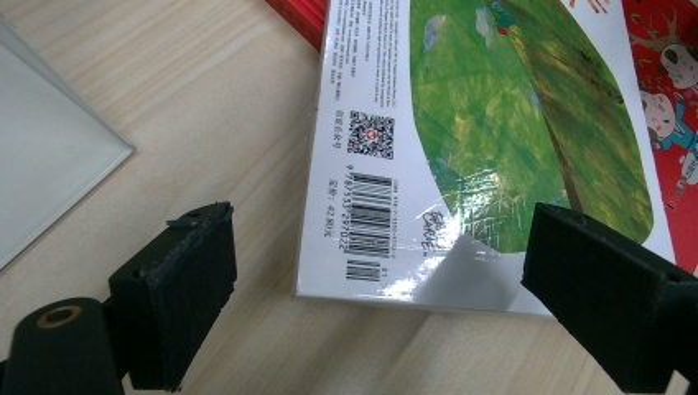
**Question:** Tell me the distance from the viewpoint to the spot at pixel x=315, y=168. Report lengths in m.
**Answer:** It's about 0.104 m away.

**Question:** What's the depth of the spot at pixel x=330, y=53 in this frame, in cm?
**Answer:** The depth is 11.6 cm.

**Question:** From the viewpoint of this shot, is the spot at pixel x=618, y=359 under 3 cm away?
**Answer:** no

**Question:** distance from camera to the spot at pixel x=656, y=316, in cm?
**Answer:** 6.1 cm from the camera.

